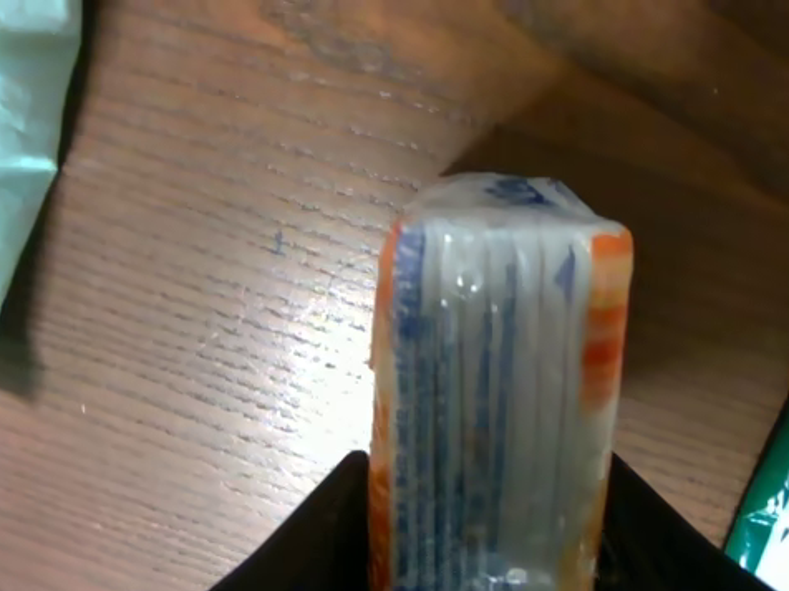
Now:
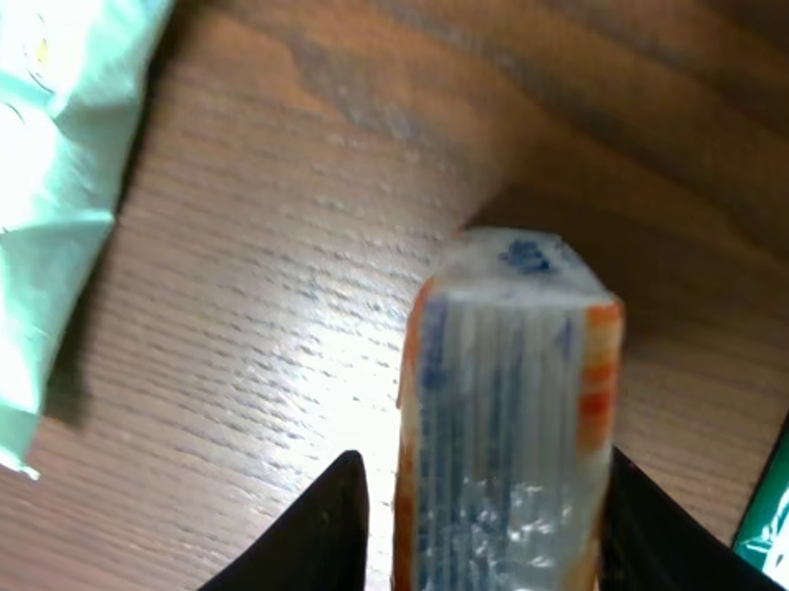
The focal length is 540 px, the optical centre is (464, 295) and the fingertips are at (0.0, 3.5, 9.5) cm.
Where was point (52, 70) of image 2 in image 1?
out of view
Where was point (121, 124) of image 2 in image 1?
[56, 58]
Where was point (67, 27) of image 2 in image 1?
out of view
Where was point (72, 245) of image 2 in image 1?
[6, 196]
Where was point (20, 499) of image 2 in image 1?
out of view
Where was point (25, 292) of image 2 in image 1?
out of view
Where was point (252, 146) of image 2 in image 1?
[208, 84]
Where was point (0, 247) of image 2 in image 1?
out of view
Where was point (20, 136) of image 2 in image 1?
out of view
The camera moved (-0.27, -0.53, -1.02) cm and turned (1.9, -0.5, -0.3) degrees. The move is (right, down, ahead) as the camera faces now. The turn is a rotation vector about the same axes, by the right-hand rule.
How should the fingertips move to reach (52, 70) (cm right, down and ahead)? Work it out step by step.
In image 1: out of view, so can't triangulate
Estimated depth: about 8.8 cm
Right of the camera = (x - centre x) * depth / focal length = (52 - 464) * 8.8 / 540 = -6.7 cm
Down from the camera = (y - centre y) * depth / focal length = (70 - 295) * 8.8 / 540 = -3.7 cm
From the fingertips = (right, down, depth) - fingertips = (-6.7, -3.7, 8.8) - (0.0, 3.5, 9.5) = (-6.7, -7.2, -0.7) cm
Between the fingers? no
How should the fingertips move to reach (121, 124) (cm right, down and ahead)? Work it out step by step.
In image 1: (56, 58)
Lens distortion: small
With the camera's turn undone = (56, 58) rotated by (-1.9, 0.5, 0.3) degrees = (70, 78)
Disparity in x = 70 - 121 = -51 px
Pixels from centre = 70 - 464 = -394 px
Depth = (focal length * move right - pixels from centre * move ahead) / disparity = (540 * (-0.27) - (-394) * (-1.02)) / (-51) = (-145.8 - 401.88) / (-51) = -547.68 / (-51) = 10.7 cm
Right of the camera = (x - centre x) * depth / focal length = (121 - 464) * 10.7 / 540 = -6.8 cm
Down from the camera = (y - centre y) * depth / focal length = (124 - 295) * 10.7 / 540 = -3.4 cm
From the fingertips = (right, down, depth) - fingertips = (-6.8, -3.4, 10.7) - (0.0, 3.5, 9.5) = (-6.8, -6.9, 1.2) cm
Between the fingers? no
